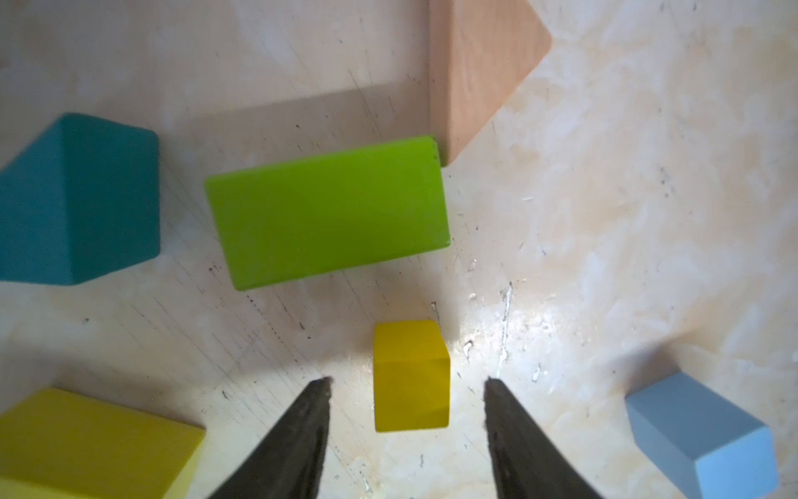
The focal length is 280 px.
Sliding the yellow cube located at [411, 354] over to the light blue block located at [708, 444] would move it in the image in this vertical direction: down.
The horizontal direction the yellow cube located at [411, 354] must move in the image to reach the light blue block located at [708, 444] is right.
